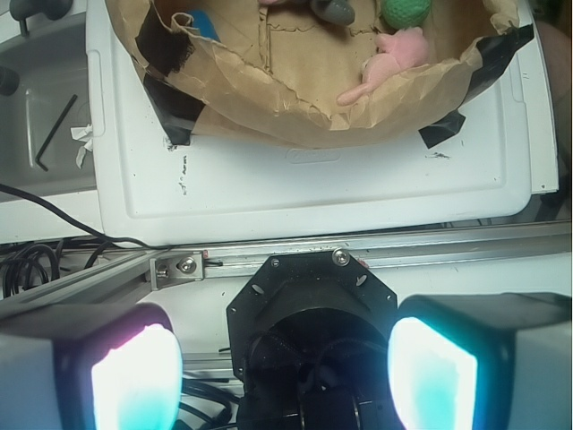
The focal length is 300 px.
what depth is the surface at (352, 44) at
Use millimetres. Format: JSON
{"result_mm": 281}

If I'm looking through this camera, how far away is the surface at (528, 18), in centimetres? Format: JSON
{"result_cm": 27.5}

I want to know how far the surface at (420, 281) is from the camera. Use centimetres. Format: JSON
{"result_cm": 30.5}

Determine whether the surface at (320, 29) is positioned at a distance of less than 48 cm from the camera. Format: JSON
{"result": true}

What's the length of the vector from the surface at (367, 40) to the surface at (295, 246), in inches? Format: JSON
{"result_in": 8.5}

